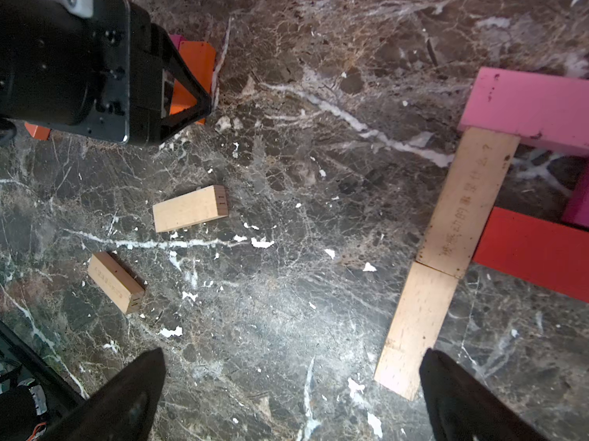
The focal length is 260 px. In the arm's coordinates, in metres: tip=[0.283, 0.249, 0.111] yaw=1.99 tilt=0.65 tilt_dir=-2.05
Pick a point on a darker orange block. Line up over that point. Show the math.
Darker orange block: at (576, 262)
Where the gripper would land: (351, 295)
Gap right in the picture ≈ 0.109 m
Gap up in the picture ≈ 0.031 m
Picture right, in the arm's axes = (cos(yaw), sin(yaw)) = (cos(1.99), sin(1.99)) = (-0.407, 0.913)
Picture up, in the arm's axes = (-sin(yaw), cos(yaw)) = (-0.913, -0.407)
Move = gap right × picture right + gap up × picture up = 0.109 × (-0.407, 0.913) + 0.031 × (-0.913, -0.407) = (-0.073, 0.087) m
Target = tip + move = (0.283, 0.249) + (-0.073, 0.087) = (0.210, 0.336) m
Length of the move = √((-0.073)² + 0.087²) = 0.114 m
Lined up already (within 0.02 m)? 0.114 ≥ 0.02, so no
